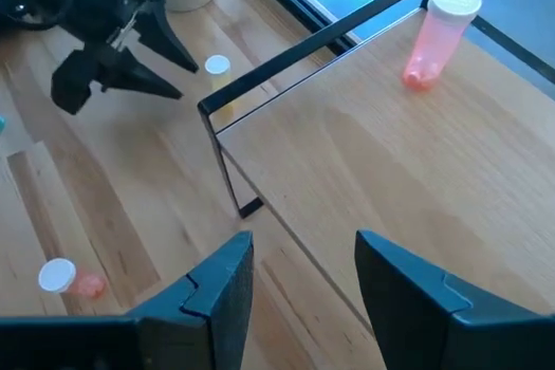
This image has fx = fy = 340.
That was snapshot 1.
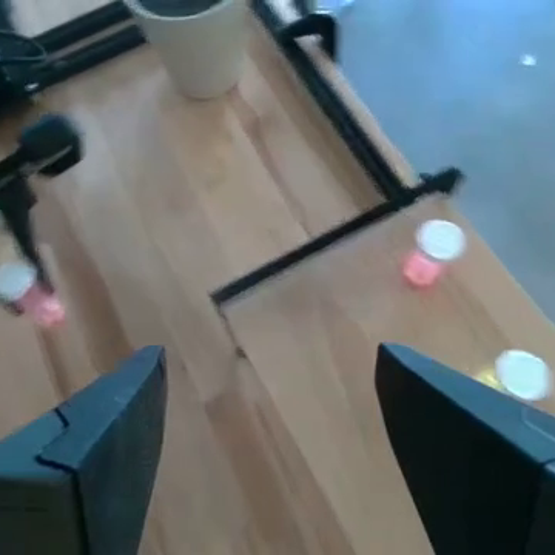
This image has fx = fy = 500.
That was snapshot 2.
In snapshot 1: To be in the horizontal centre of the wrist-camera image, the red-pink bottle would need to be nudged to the left.
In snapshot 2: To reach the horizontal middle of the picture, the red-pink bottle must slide left.
